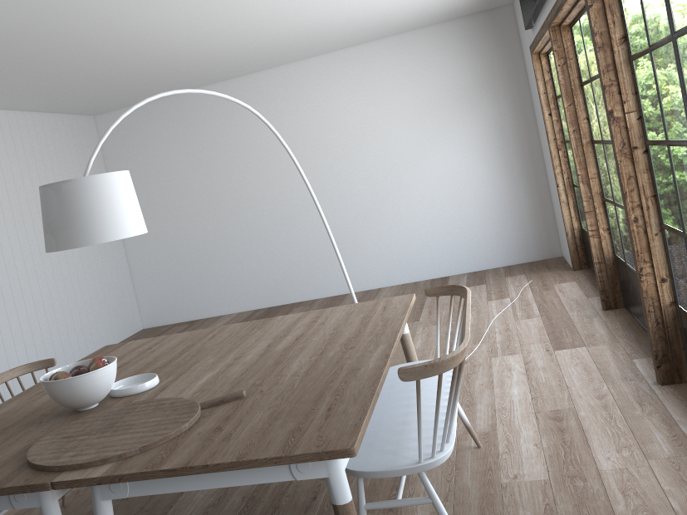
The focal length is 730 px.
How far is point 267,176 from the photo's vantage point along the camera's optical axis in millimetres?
8880

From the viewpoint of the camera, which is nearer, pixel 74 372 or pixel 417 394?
pixel 417 394

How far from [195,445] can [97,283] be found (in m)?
6.81

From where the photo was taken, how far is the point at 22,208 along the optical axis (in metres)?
7.36

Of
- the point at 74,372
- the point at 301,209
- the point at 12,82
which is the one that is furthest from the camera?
the point at 301,209

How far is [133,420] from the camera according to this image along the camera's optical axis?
2551 millimetres

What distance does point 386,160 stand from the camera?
8.61 metres

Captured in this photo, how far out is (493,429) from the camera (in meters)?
3.91

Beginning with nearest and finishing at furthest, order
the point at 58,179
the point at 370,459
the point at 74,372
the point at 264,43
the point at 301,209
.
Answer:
the point at 370,459
the point at 74,372
the point at 264,43
the point at 58,179
the point at 301,209

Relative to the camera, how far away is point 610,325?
5363mm

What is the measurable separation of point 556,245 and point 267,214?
3361mm

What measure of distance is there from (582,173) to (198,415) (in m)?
4.07

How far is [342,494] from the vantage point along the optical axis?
2.06 metres

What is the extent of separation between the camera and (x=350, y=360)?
286 centimetres

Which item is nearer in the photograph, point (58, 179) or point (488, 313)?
point (488, 313)

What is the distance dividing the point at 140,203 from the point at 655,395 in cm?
688

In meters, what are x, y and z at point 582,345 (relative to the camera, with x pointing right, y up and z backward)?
(1.57, -0.58, -5.01)

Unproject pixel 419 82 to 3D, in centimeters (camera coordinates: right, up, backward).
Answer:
(86, 199, -840)

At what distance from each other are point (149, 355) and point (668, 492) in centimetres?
239

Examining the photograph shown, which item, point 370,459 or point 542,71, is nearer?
point 370,459

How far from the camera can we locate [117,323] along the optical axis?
8853 mm

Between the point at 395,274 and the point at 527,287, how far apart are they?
1987 millimetres

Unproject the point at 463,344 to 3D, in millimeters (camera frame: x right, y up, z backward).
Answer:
(404, -292, -2538)
